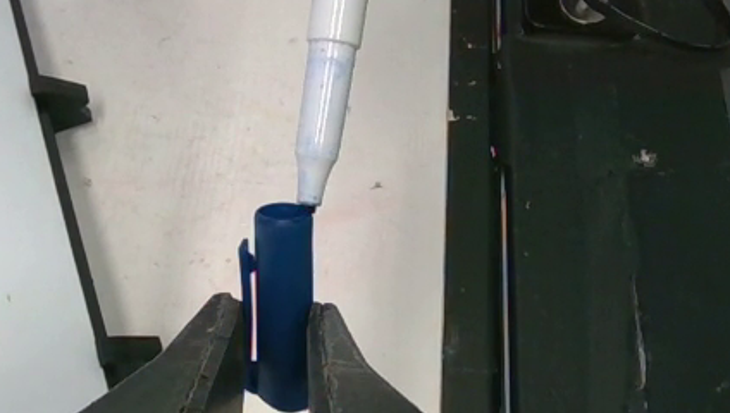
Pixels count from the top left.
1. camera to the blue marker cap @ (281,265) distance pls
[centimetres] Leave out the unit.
13.7
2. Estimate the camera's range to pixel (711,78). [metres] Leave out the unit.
0.455
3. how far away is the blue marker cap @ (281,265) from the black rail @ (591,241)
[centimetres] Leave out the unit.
29.4
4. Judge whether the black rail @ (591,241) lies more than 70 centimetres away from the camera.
No.
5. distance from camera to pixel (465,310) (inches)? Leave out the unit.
15.0
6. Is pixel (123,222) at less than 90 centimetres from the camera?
Yes.
